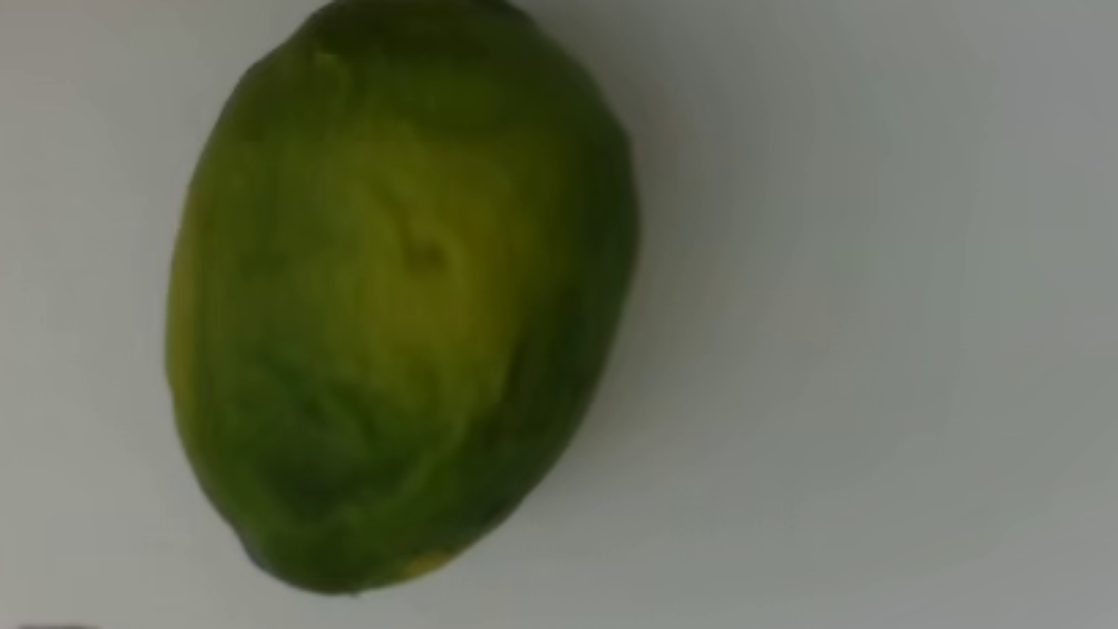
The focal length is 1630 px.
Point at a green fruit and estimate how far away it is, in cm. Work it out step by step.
Pixel: (401, 270)
Edges: (184, 222), (604, 355)
Size in the image = sqrt((604 - 184)**2 + (355 - 222)**2) = 441 px
True size ~ 6.0 cm
Distance from the camera = focal length * true size / size in the image = 1630 * 6.0 / 441 = 22.2 cm
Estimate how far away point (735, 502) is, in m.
0.270
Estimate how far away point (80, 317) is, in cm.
27.7
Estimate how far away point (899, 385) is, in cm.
27.0
